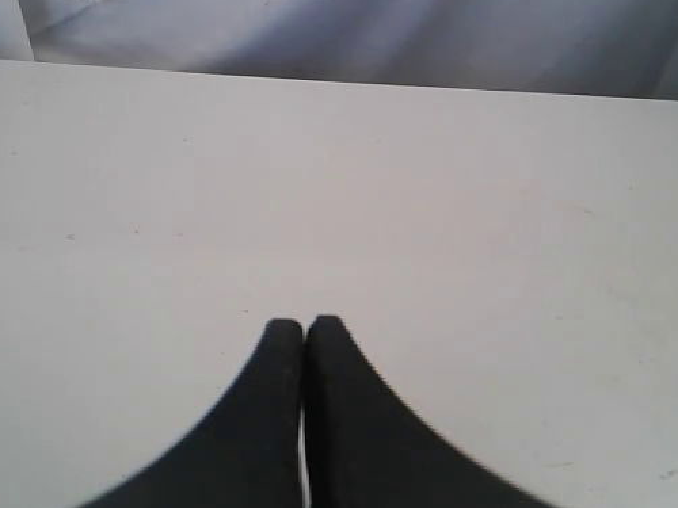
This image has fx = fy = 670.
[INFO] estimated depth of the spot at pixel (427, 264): 444 mm
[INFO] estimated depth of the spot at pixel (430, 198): 512 mm
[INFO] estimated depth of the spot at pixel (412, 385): 359 mm
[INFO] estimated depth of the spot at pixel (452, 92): 680 mm
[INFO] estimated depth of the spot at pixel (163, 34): 812 mm
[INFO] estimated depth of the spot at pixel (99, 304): 387 mm
